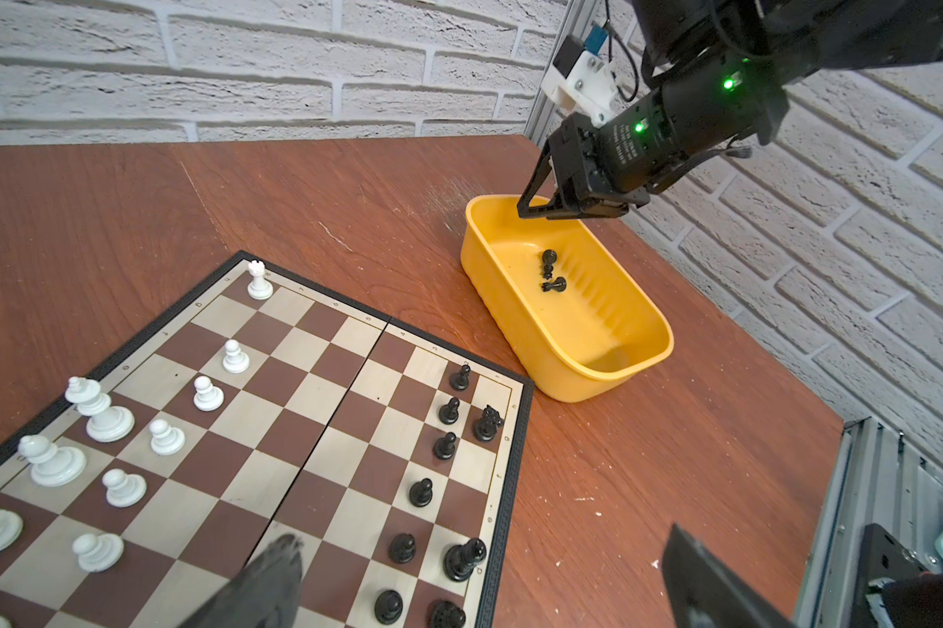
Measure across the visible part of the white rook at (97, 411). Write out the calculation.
Physical span ~ 4.3 cm
Endpoints: (68, 385), (124, 436)
Span in the image = sqrt((124 - 68)**2 + (436 - 385)**2) = 76 px
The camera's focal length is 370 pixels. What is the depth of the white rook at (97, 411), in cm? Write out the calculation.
Depth = focal length * physical span / span in the image = 370 * 4.3 / 76 = 20.9 cm
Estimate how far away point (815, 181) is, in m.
0.505
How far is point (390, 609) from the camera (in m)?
0.208
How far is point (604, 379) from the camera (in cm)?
32.8
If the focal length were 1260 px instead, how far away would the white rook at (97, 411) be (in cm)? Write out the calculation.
Depth = focal length * physical span / span in the image = 1260 * 4.3 / 76 = 71.3 cm
